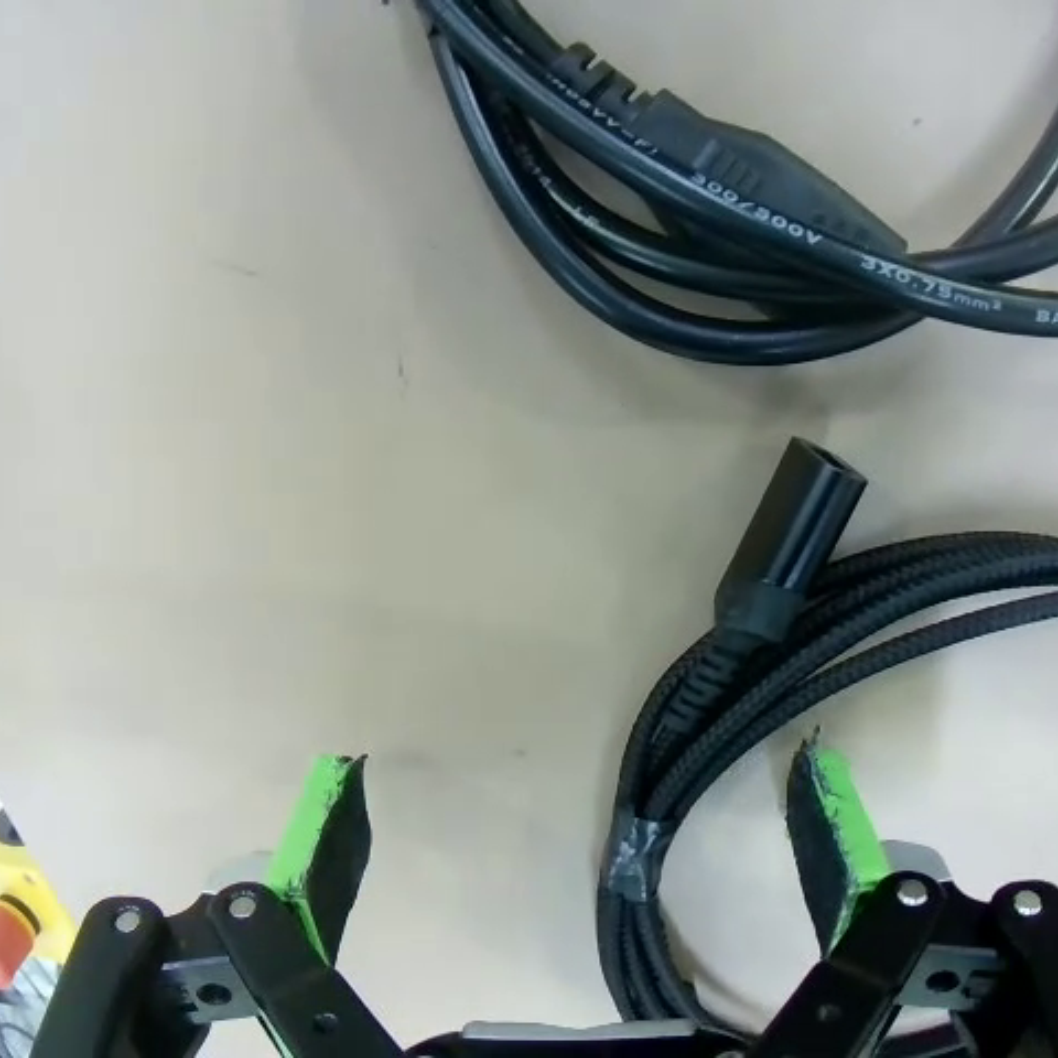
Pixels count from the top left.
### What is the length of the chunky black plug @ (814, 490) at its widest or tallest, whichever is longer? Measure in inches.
approximately 1.3 in

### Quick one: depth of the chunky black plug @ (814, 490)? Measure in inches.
approximately 4.8 in

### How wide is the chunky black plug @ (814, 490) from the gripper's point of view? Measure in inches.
approximately 0.5 in

